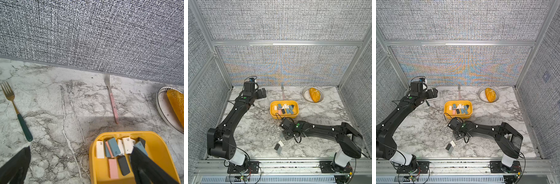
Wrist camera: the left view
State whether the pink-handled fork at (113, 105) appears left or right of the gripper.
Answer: right
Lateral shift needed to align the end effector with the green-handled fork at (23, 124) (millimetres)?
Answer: 156 millimetres left
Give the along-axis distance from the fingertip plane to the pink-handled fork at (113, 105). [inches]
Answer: around 10.6 inches
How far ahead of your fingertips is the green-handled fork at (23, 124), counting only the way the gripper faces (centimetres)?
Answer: around 16.1 centimetres
